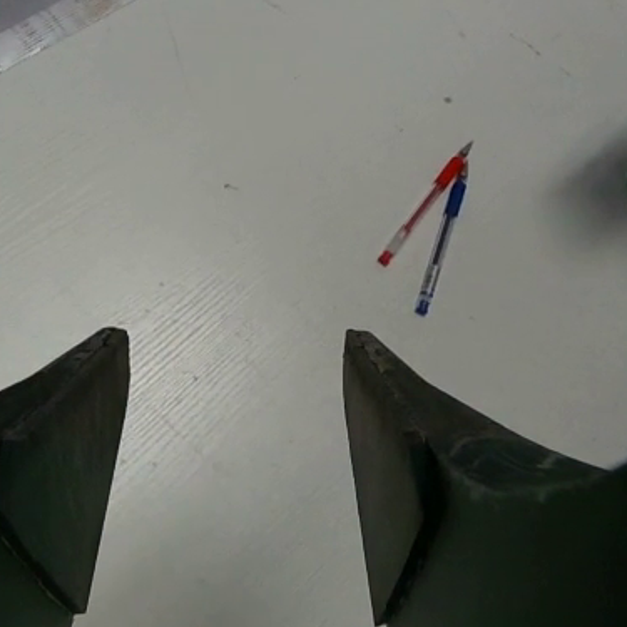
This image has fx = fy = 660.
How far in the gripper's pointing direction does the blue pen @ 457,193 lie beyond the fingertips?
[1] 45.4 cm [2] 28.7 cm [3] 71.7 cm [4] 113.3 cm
[2] 28.7 cm
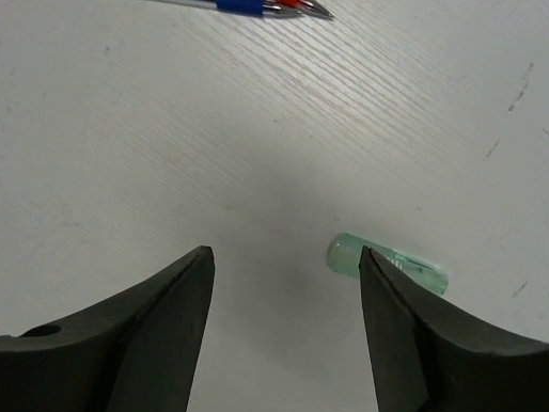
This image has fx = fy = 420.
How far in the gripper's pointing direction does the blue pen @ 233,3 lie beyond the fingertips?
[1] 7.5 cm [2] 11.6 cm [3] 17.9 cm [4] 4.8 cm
[3] 17.9 cm
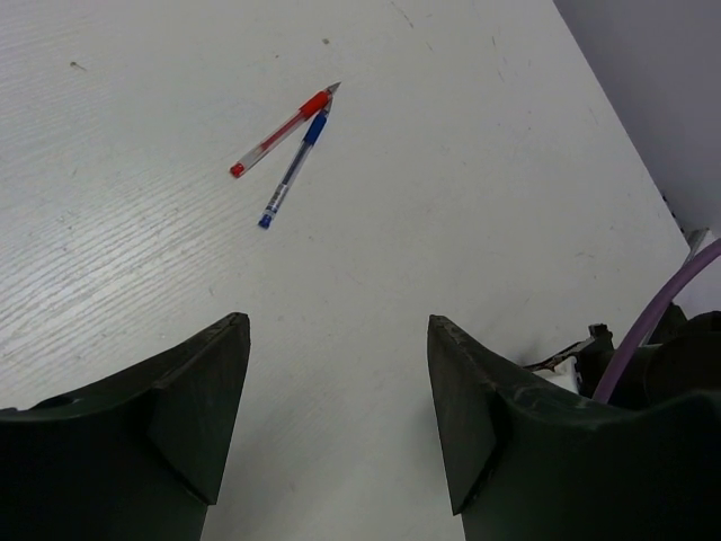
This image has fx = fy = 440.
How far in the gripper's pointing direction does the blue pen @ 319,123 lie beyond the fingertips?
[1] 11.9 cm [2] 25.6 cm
[2] 25.6 cm
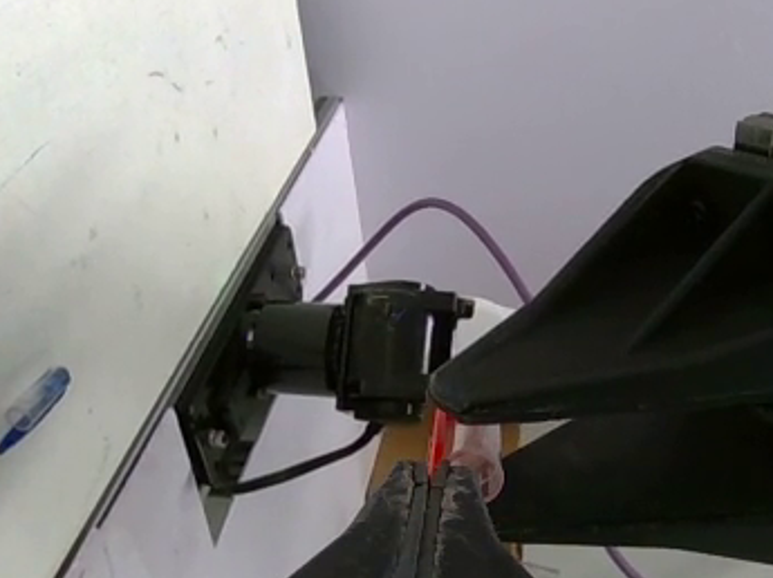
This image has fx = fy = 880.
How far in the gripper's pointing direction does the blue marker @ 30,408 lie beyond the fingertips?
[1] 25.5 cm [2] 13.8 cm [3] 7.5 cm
[2] 13.8 cm
